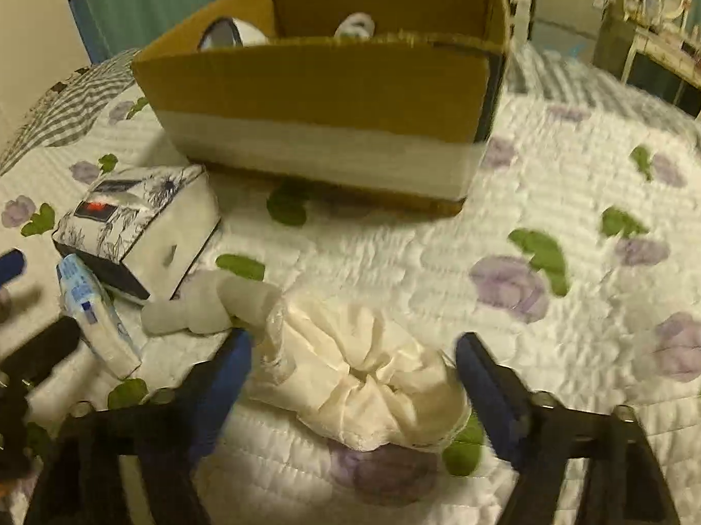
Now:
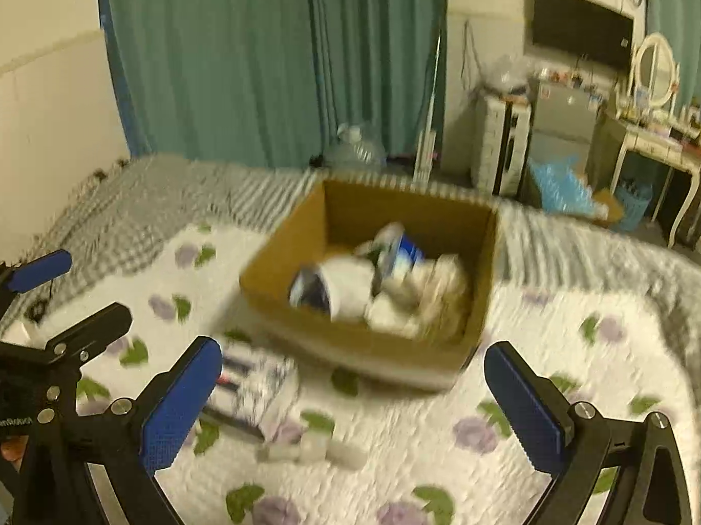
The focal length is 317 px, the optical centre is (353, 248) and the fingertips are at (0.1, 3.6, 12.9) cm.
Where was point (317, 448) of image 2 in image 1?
[207, 295]
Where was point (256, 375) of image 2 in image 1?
[138, 191]
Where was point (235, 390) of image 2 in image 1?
[109, 217]
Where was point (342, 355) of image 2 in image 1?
[274, 139]
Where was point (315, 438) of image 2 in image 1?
[207, 280]
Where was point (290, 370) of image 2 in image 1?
[191, 178]
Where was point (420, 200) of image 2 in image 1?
out of view
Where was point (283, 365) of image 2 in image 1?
[181, 171]
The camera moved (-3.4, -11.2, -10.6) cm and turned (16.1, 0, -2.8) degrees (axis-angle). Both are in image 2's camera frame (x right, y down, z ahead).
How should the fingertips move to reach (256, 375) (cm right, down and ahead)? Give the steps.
Match in image 1: (138, 191)
Lens distortion: too large to triangulate
Depth ≈ 26.0 cm
Right of the camera ≈ -8.8 cm
Down from the camera ≈ 11.5 cm
Offset = (right, down, depth) - fingertips = (-8.8, 11.5, 26.0) - (0.1, 3.6, 12.9) = (-8.9, 7.9, 13.1) cm
Between the fingers? no
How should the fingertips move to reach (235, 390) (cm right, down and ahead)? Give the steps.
Match in image 1: (109, 217)
Lens distortion: too large to triangulate
Depth ≈ 24.6 cm
Right of the camera ≈ -10.4 cm
Down from the camera ≈ 12.6 cm
Offset = (right, down, depth) - fingertips = (-10.4, 12.6, 24.6) - (0.1, 3.6, 12.9) = (-10.5, 9.0, 11.7) cm
Between the fingers? no
